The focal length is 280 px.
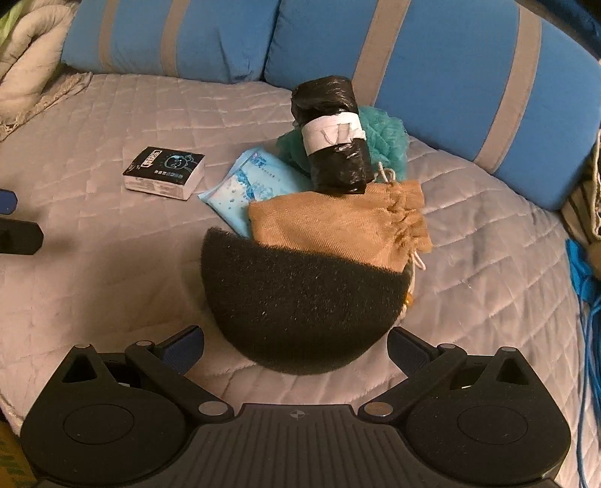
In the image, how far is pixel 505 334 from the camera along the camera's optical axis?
18.7 centimetres

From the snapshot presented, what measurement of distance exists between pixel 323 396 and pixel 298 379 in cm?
1.8

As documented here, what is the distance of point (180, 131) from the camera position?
0.300 metres

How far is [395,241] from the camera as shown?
0.196 meters

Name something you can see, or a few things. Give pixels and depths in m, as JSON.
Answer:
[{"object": "bed", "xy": [113, 263], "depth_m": 0.183}, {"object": "black foam half-round", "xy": [300, 300], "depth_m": 0.140}]

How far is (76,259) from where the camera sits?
178 mm

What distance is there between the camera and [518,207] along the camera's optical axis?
0.304 metres

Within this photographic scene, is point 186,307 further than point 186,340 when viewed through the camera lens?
Yes

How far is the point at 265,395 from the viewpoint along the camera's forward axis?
0.147m

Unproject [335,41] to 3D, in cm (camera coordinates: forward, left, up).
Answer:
(31.9, -5.7, 32.0)

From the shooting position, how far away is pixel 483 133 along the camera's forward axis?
0.308m

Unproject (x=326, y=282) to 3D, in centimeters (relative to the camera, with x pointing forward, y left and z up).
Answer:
(14.4, -1.5, -1.2)

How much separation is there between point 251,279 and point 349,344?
60mm

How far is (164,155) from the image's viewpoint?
0.772ft

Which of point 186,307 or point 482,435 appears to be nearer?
point 482,435

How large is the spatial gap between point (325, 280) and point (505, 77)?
0.394 m

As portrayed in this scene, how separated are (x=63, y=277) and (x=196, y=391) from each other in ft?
0.614

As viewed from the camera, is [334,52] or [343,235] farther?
[334,52]
